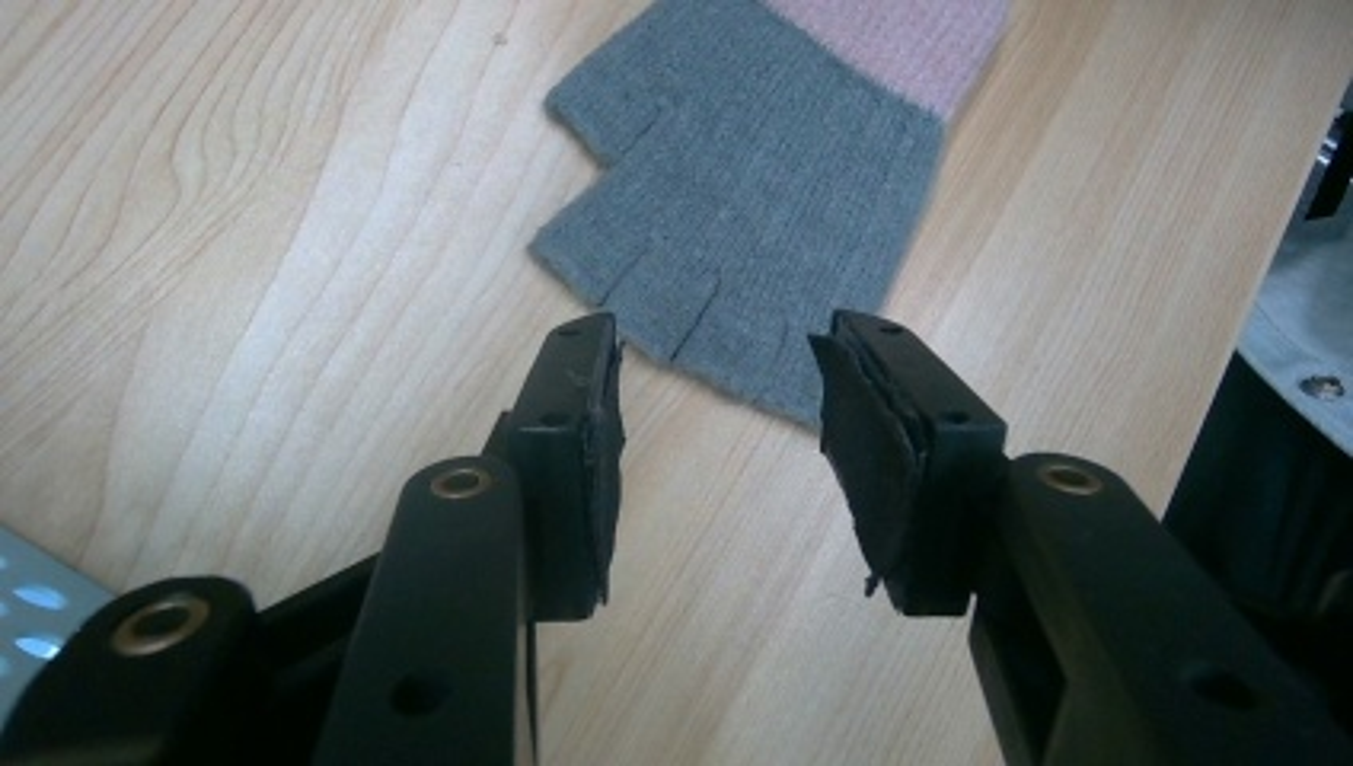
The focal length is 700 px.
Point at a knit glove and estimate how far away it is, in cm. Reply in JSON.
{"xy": [757, 110], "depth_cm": 19.1}
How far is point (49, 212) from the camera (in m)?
0.177
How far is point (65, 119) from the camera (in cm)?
18.1
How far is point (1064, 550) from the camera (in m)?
0.064
